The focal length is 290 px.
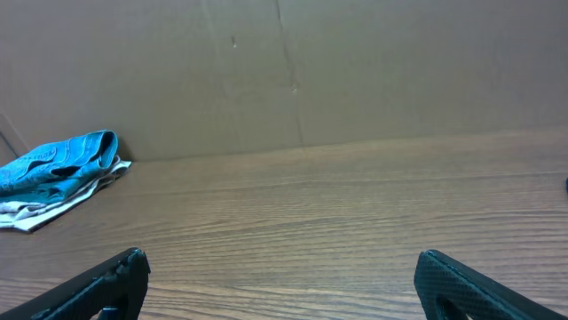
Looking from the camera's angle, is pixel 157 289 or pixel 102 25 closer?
pixel 157 289

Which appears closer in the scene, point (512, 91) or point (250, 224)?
point (250, 224)

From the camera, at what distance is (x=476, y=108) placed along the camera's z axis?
53.6 centimetres

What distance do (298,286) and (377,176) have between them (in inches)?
9.62

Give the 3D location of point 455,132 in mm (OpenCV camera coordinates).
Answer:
(343, -52, 563)

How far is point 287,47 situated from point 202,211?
34.0 cm

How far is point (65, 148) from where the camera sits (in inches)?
26.88

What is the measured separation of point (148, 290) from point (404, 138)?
20.38 inches

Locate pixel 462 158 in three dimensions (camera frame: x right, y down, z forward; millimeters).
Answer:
(302, 0, 476)

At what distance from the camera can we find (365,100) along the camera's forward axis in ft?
1.87

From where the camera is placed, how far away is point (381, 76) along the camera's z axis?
0.54 metres

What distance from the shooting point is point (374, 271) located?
1.010 feet

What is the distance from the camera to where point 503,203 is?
36.4 cm

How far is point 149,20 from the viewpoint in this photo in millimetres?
576

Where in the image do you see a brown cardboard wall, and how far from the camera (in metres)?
(285, 72), 0.574 metres

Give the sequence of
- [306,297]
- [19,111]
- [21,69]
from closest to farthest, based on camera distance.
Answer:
1. [306,297]
2. [21,69]
3. [19,111]

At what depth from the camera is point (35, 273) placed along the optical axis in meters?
0.41

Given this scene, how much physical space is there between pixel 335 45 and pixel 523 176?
14.21 inches
